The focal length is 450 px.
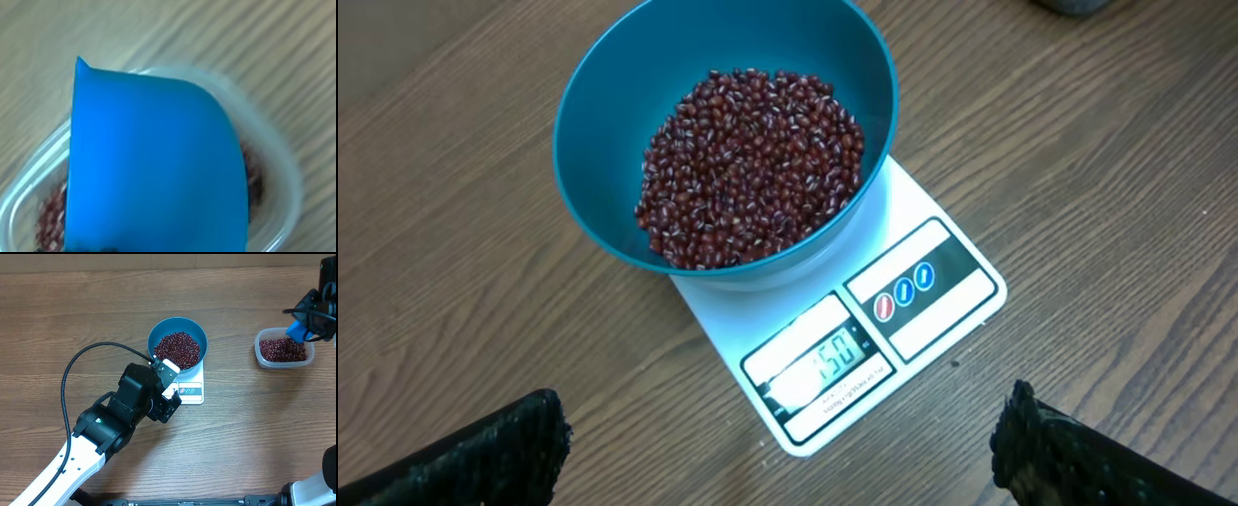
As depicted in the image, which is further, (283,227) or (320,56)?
(320,56)

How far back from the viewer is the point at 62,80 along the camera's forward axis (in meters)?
0.318

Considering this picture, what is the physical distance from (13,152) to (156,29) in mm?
135

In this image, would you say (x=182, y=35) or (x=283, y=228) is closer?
(x=283, y=228)

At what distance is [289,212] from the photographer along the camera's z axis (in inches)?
9.46

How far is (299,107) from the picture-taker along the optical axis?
313 millimetres

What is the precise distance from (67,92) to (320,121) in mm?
168

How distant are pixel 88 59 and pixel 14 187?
116 millimetres

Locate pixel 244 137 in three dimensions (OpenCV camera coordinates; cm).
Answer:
(4.0, 0.6, 26.0)

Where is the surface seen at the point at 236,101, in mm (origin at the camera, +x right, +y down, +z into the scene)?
(34, -13, 248)

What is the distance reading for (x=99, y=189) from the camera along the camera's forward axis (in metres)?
0.107

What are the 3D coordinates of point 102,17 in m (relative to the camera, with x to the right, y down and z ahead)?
(-0.047, -0.078, 0.320)

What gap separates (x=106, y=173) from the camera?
4.28 inches

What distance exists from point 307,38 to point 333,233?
125 millimetres

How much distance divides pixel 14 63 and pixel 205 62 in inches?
5.40

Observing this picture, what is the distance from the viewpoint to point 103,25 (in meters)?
0.320

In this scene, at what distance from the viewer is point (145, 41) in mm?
319

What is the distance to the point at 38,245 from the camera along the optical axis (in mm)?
269

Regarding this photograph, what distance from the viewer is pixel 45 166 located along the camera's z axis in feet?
0.797

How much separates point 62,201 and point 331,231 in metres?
0.170
